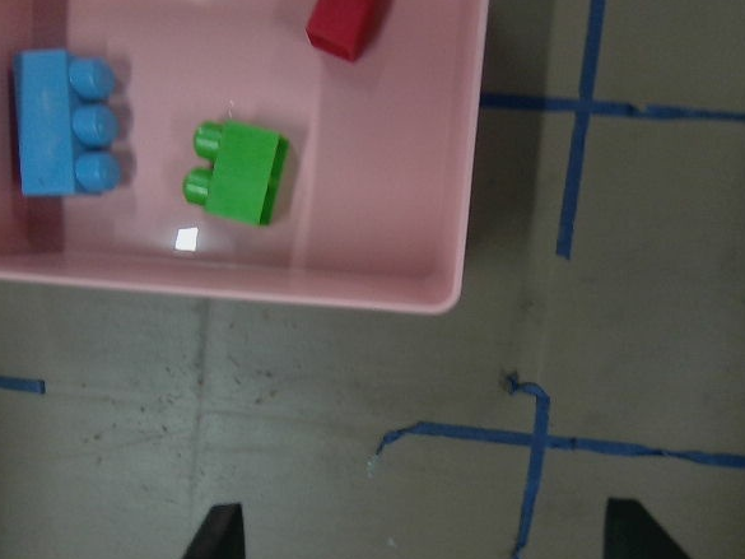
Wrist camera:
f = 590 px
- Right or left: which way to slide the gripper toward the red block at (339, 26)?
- Easy: left.
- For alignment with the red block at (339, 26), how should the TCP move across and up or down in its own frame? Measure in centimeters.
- Move the gripper 3.7 cm to the left and 20.7 cm up.
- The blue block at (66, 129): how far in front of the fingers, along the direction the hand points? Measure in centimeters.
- I'd say 24.7 cm.
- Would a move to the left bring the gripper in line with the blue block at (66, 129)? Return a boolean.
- true
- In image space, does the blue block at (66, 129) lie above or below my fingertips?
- The blue block at (66, 129) appears above the fingertips in the image.
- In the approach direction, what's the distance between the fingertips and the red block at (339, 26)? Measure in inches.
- 9.5 in in the pointing direction.
